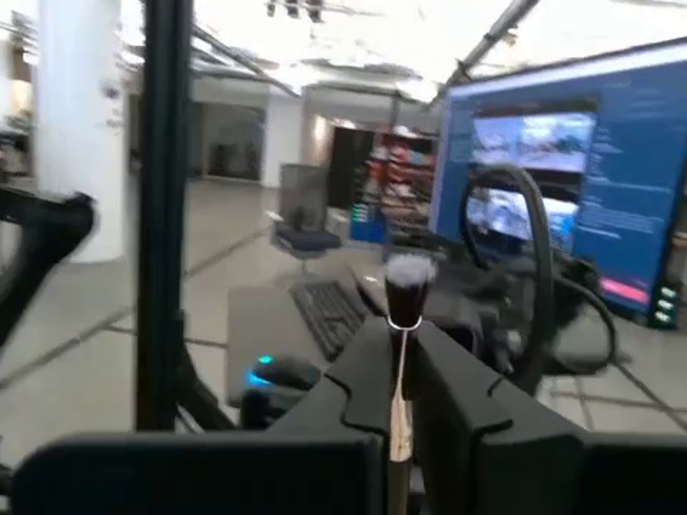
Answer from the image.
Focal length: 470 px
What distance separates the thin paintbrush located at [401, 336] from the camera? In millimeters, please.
Roughly 97 mm from the viewpoint.

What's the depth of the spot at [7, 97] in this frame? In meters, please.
Around 4.639 m.

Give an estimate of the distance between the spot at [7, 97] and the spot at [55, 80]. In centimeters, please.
Estimated: 181.8 cm.

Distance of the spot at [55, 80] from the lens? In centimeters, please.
It's roughly 335.7 cm from the lens.

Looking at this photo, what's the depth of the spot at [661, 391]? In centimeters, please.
It's 307.6 cm away.

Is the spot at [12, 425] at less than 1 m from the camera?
no

